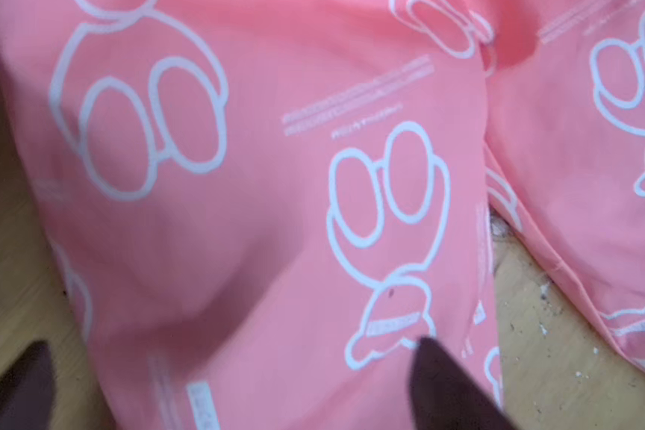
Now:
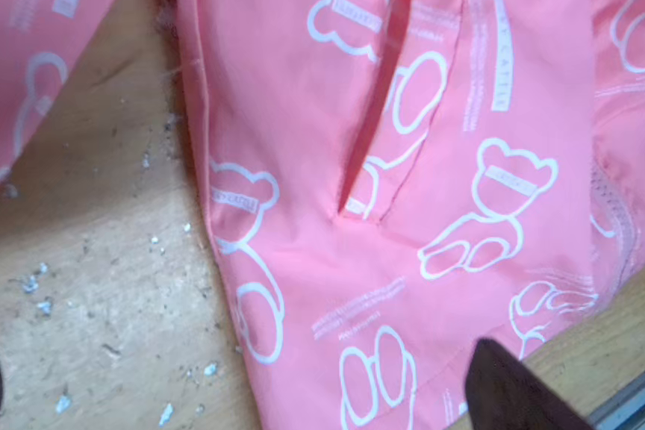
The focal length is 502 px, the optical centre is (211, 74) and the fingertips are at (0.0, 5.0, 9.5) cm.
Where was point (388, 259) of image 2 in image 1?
out of view
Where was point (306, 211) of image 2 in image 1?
out of view
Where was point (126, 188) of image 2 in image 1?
[540, 355]
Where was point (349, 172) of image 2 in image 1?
out of view
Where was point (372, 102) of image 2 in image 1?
out of view
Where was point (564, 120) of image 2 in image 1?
out of view
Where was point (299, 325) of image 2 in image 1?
out of view
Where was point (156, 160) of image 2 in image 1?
[549, 324]
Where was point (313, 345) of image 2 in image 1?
out of view
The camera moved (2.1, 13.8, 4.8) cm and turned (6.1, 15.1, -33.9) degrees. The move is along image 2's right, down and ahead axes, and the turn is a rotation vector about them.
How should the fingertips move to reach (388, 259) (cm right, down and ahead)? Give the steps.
Match in image 1: out of view, so can't triangulate
Estimated depth ≈ 17.7 cm
Right of the camera ≈ 6.2 cm
Down from the camera ≈ 6.1 cm
Offset = (right, down, depth) - fingertips = (6.2, 6.1, 17.7) - (0.0, 5.0, 9.5) = (6.2, 1.1, 8.2) cm
Between the fingers? no
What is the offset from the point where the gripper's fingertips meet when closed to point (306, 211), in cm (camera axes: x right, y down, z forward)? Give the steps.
Match in image 1: out of view, so can't triangulate
Estimated depth ≈ 16.0 cm
Right of the camera ≈ 3.0 cm
Down from the camera ≈ 4.1 cm
Offset = (right, down, depth) - fingertips = (3.0, 4.1, 16.0) - (0.0, 5.0, 9.5) = (3.0, -0.9, 6.5) cm
Between the fingers? no
